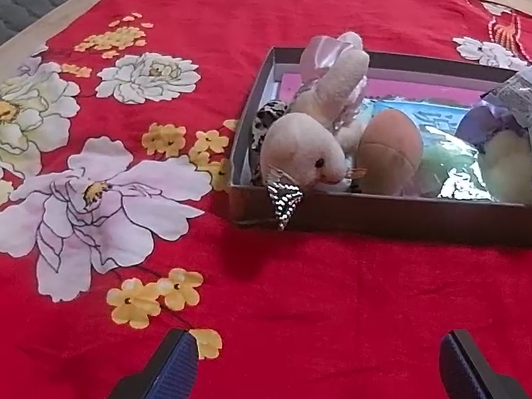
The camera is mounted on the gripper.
Claim one: the tan plush egg seen at column 388, row 158 sits left of the white plush rabbit. Claim two: the tan plush egg seen at column 388, row 158 sits right of the white plush rabbit. Which claim is true, the second claim or the first claim?
Answer:
The second claim
If the tan plush egg seen at column 388, row 158 slid into the white plush rabbit, which way would the white plush rabbit get knocked from the camera's view, right or left?
Answer:
Left
If the left and right halves of the photo were swapped, would the part of the shallow dark box seen at column 429, row 221 end up in the left half?
Answer:
Yes
